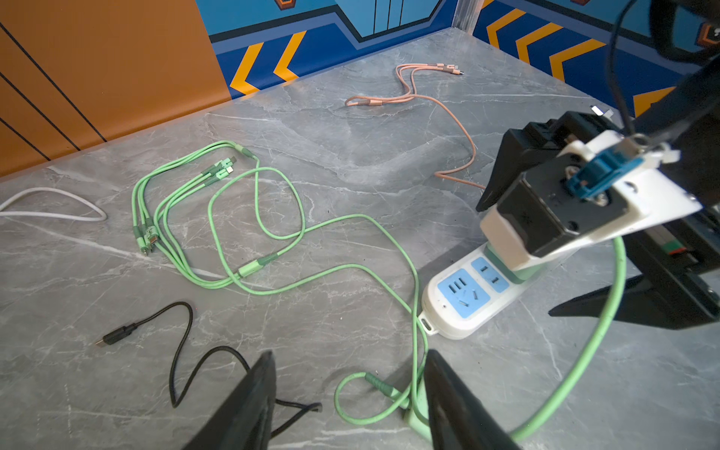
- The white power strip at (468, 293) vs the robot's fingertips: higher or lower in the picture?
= higher
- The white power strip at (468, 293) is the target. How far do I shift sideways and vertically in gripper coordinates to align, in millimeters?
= right by 104 / down by 68
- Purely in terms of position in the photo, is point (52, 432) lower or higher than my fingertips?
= lower
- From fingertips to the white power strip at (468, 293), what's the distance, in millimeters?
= 167
